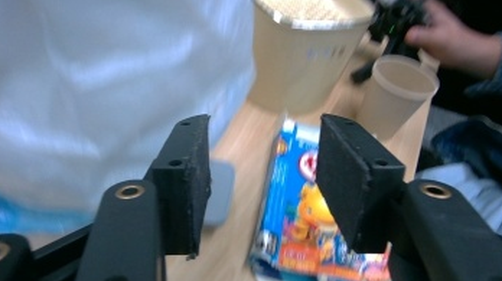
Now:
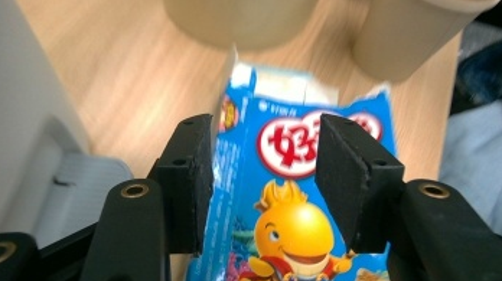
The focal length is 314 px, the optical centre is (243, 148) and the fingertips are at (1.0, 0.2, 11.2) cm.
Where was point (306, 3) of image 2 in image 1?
[326, 89]
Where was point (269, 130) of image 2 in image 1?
[305, 157]
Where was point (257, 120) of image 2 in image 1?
[298, 151]
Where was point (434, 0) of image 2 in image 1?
[397, 92]
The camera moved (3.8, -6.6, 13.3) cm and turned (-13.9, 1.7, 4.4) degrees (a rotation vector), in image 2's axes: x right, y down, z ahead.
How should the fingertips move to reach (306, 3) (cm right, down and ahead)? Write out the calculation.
Match in image 1: (326, 89)
Lens distortion: small
With the camera's turn undone = (326, 89) rotated by (13.9, -1.7, -4.4) degrees = (314, -1)
Shift in x = 314 - 306 = 8 px, too small to triangulate
Depth ≈ 23.9 cm
Right of the camera = (x - centre x) × depth / focal length = (306 - 243) × 23.9 / 314 = 4.8 cm
Down from the camera = (y - centre y) × depth / focal length = (3 - 148) × 23.9 / 314 = -11.0 cm
From the fingertips = (right, down, depth) - fingertips = (4.8, -11.0, 23.9) - (1.0, 0.2, 11.2) = (3.8, -11.2, 12.7) cm
Would the fingertips close on that exact spot? no
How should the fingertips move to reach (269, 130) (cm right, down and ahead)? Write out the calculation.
Match in image 1: (305, 157)
Lens distortion: small
With the camera's turn undone = (305, 157) rotated by (13.9, -1.7, -4.4) degrees = (294, 75)
Shift in y = 75 - 130 = -55 px
Pixels from centre = 75 - 148 = -73 px
Depth = (focal length × move down - pixels from centre × move ahead) / shift = (314 × (-6.6) - (-73) × 13.3) / (-55) = (-2072.4 - (-970.9)) / (-55) = -1101.5 / (-55) = 20.0 cm
Right of the camera = (x - centre x) × depth / focal length = (269 - 243) × 20.0 / 314 = 1.7 cm
Down from the camera = (y - centre y) × depth / focal length = (130 - 148) × 20.0 / 314 = -1.1 cm
From the fingertips = (right, down, depth) - fingertips = (1.7, -1.1, 20.0) - (1.0, 0.2, 11.2) = (0.7, -1.3, 8.8) cm
Would the fingertips close on that exact spot? no
